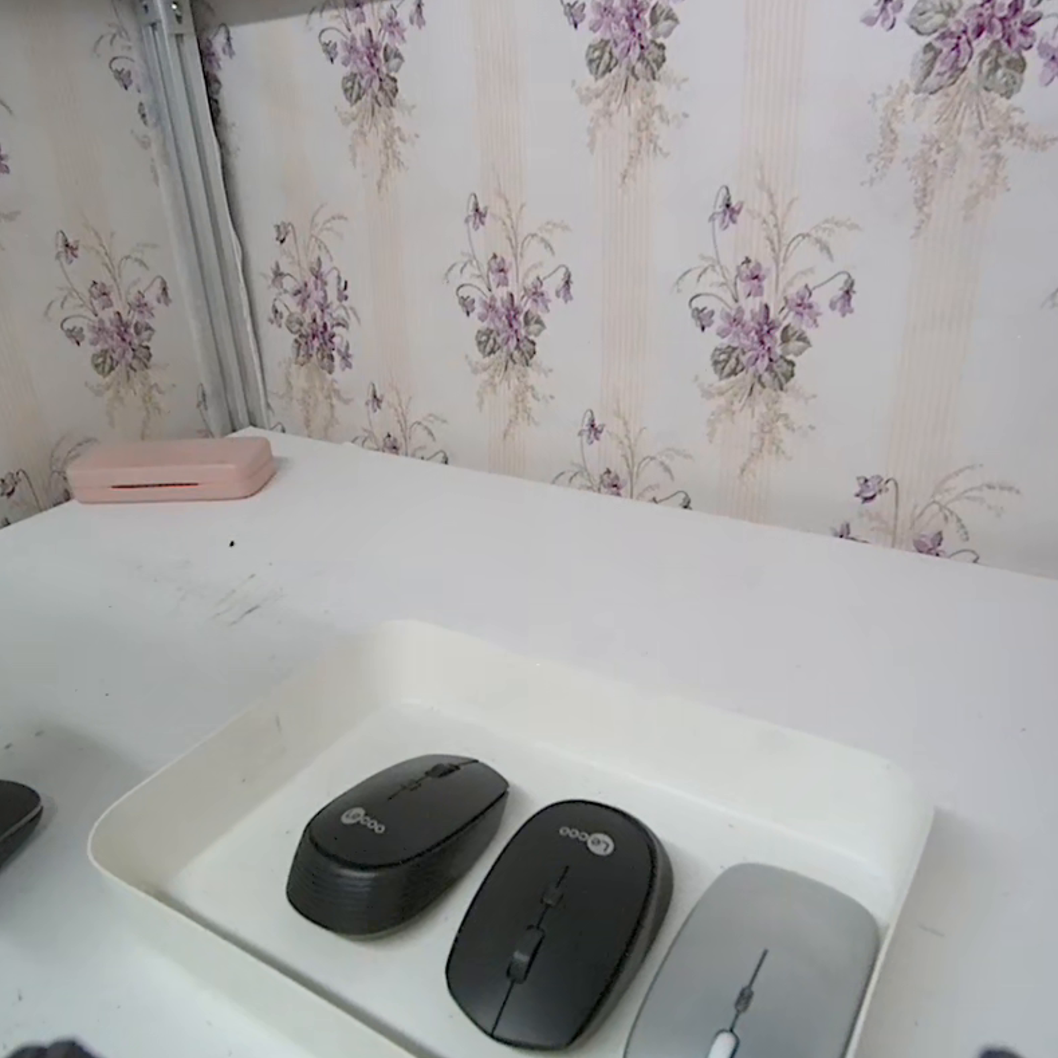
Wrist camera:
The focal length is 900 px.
Question: To set a cup at the far left of the pair in the image, next to which object should it go, the silver mouse near (740, 1037) or the end black mouse near (400, 836)?
Answer: the end black mouse

Question: Does a tool sliding straight from the silver mouse near (740, 1037) to the end black mouse near (400, 836) move toward the image's right edge?
Answer: no

Question: Ranked by vertical place in the image, with rank 1 nearest the top edge, which of the silver mouse near (740, 1037) or the end black mouse near (400, 836) has the lower-numbered rank?
Answer: the end black mouse

Question: With image rows numbered from the top starting at zero, is the row number of the end black mouse near (400, 836) larger than that of the silver mouse near (740, 1037)?
Answer: no

